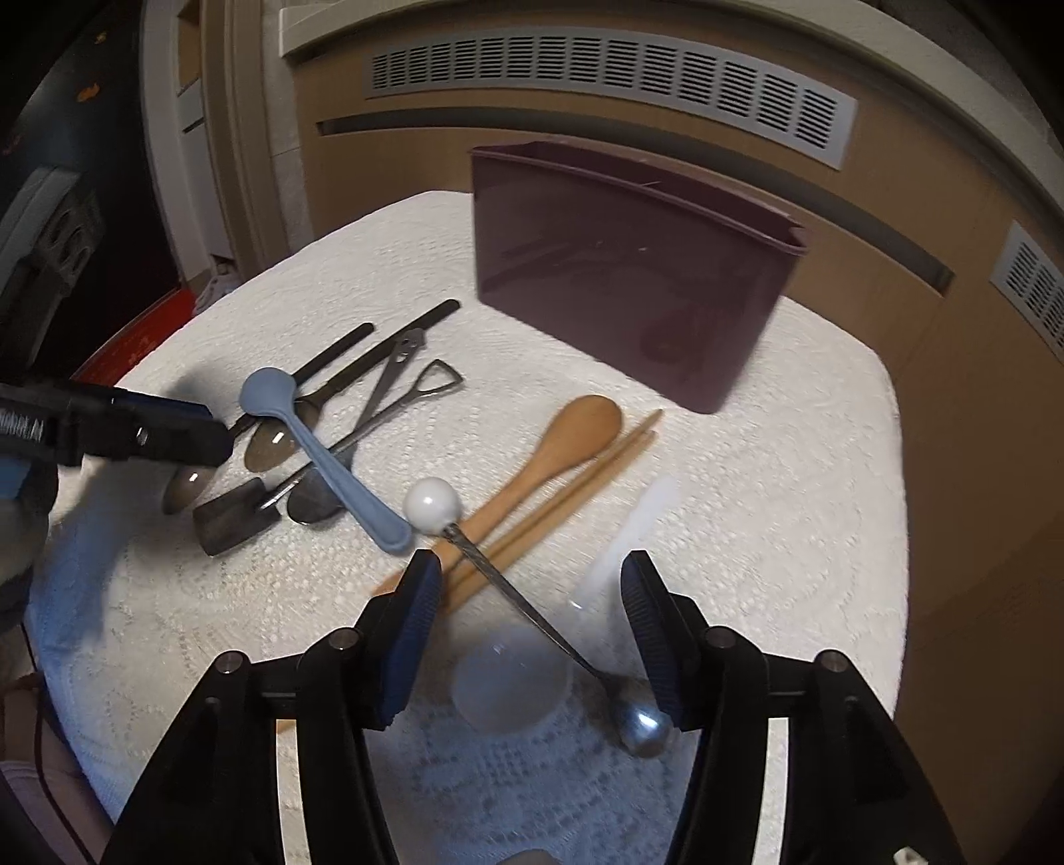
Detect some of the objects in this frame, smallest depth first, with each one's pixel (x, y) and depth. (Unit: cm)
- wooden chopstick: [464, 581]; 14.1 cm
- shovel-shaped metal spoon: [235, 517]; 14.5 cm
- metal spoon: [431, 506]; 14.6 cm
- metal spoon: [312, 500]; 15.6 cm
- metal spoon: [187, 484]; 15.6 cm
- purple plastic container: [671, 281]; 16.8 cm
- shovel-shaped metal spoon: [269, 392]; 17.7 cm
- wooden spoon: [587, 425]; 18.8 cm

